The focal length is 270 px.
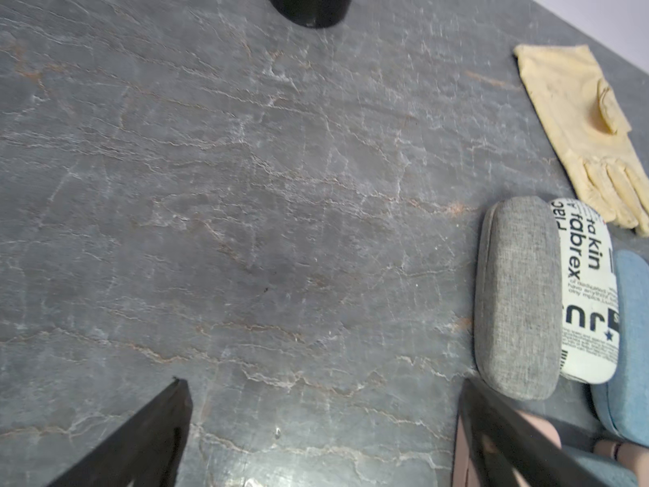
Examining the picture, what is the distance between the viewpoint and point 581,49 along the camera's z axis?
373 millimetres

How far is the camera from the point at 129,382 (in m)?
0.17

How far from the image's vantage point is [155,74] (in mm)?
220

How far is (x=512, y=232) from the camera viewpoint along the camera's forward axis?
0.24 meters

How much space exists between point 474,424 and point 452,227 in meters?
0.21

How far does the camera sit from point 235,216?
21.1 cm

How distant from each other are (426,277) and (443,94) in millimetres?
195

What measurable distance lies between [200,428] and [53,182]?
18.6 centimetres

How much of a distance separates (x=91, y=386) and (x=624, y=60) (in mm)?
736

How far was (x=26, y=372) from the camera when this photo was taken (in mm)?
157

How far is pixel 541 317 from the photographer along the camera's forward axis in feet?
0.72

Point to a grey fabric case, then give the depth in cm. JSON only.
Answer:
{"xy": [518, 295], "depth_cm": 22.5}

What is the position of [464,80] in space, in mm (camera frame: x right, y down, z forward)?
(161, -176, 317)

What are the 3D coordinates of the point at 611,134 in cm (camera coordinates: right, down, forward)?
(36.1, -12.8, 35.0)

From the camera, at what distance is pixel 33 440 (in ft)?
0.50

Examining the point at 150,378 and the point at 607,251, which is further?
the point at 607,251

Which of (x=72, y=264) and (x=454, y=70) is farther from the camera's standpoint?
(x=454, y=70)

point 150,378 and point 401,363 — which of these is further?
point 401,363
